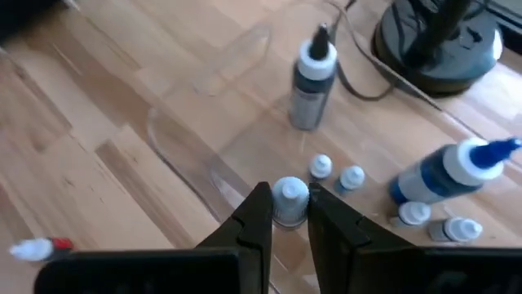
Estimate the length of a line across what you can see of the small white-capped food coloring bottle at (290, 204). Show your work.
Physical size ≈ 1.9 cm
Edge pixels: (290, 176), (290, 227)
Apparent size = 227 - 176 = 51 px
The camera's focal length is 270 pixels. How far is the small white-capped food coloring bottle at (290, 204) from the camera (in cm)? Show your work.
Depth = focal length × physical size / apparent size = 270 × 1.9 / 51 = 10.1 cm
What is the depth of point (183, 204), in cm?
25.4
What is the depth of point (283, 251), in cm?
23.7
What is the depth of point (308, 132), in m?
0.277
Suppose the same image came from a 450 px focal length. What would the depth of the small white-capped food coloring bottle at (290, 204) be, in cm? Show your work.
Depth = focal length × physical size / apparent size = 450 × 1.9 / 51 = 16.8 cm
